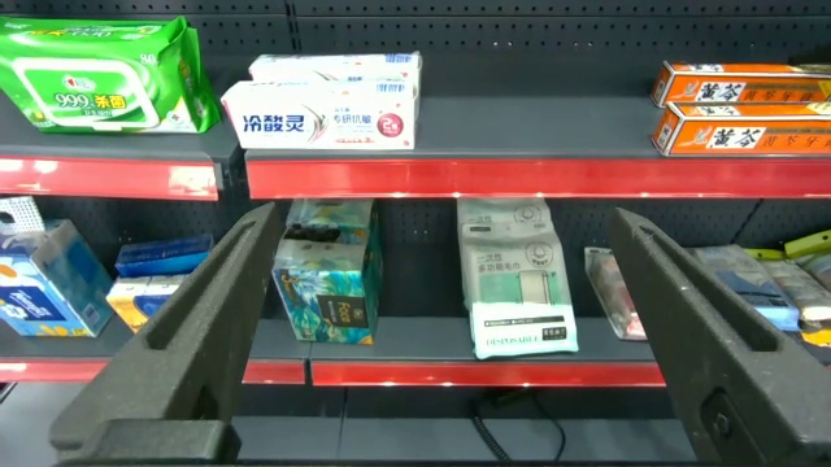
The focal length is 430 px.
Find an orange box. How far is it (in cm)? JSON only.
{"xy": [717, 130], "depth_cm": 41.9}
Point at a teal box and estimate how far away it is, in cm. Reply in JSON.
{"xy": [56, 283], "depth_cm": 68.2}
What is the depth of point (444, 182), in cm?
44.9
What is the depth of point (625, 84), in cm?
56.9
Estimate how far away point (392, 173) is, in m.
0.447
